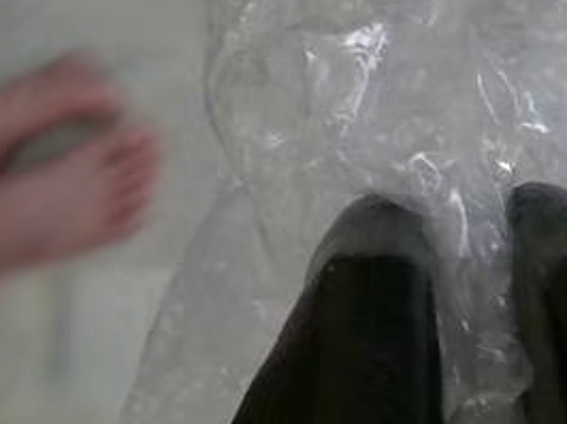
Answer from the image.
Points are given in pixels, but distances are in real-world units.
Question: Length of the straight line joining the spot at 442,43 and the spot at 563,96? Reply in plain English.
Answer: Around 17 millimeters.

Question: What is the distance between the camera and the spot at 533,390? Reply in plain English.
Answer: Approximately 71 millimeters.

Question: distance camera the spot at 359,212
Reply in plain English.
Answer: It's roughly 83 millimeters from the lens.

Question: How far from the camera would you say the spot at 335,288 is? Reply in plain English.
Answer: The spot at 335,288 sits about 71 millimeters away.

Question: Tell me how far into the scene the spot at 442,43 sits, measured from the camera. Reply in plain English.
Answer: 110 millimeters, roughly.

Question: depth from camera for the spot at 429,160
Reply in plain English.
Answer: About 102 millimeters from the camera.

Question: How far away from the viewer does the spot at 563,96 sit? Reply in plain English.
Answer: Estimated at 106 millimeters.

Question: Give me the range from the camera to the spot at 374,86. Reply in plain English.
Answer: It's roughly 110 millimeters from the lens.

